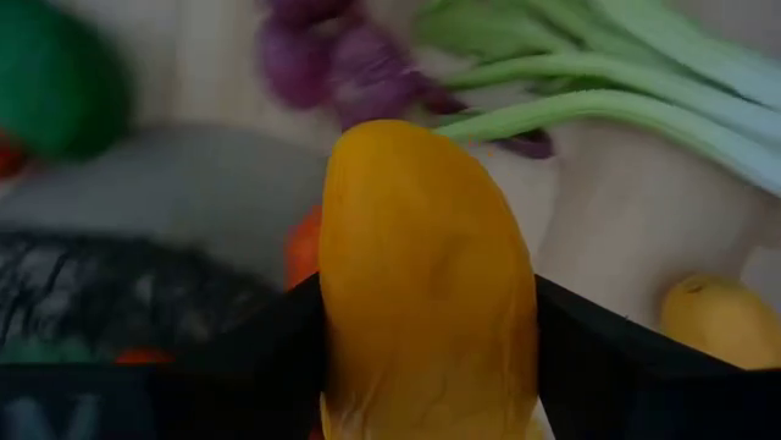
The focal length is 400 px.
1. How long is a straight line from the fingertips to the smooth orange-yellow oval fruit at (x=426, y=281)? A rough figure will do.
3 cm
